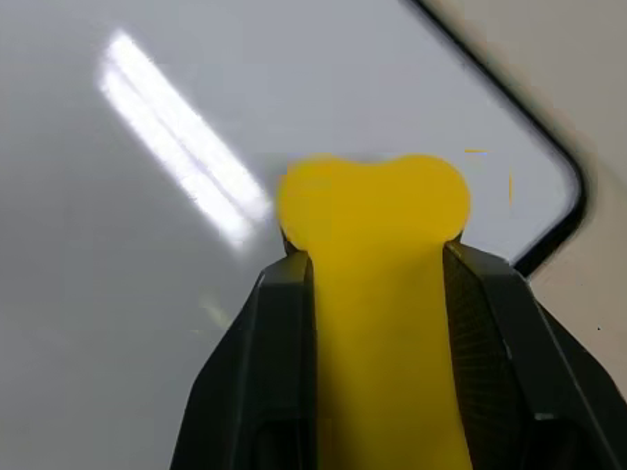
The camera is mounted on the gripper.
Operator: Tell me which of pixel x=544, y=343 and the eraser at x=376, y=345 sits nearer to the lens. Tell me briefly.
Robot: Closer: pixel x=544, y=343
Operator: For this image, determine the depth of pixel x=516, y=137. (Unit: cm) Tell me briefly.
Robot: Roughly 13.1cm from the viewpoint.
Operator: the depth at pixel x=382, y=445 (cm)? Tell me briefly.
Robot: Roughly 9.1cm from the viewpoint.
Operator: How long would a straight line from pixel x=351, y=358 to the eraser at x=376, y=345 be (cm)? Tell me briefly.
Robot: Looks like 0.5cm.
